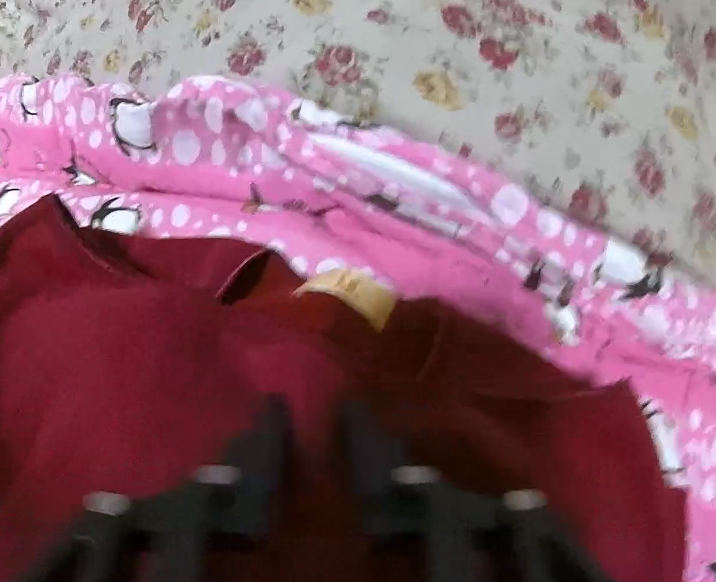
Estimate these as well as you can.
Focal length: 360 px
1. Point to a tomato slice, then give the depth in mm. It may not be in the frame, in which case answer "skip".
skip
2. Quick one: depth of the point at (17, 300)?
116 mm
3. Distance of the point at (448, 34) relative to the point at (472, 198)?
104 mm
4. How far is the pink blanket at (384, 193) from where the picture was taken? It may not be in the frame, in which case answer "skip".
173 mm
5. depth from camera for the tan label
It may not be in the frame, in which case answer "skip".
162 mm
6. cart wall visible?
nope
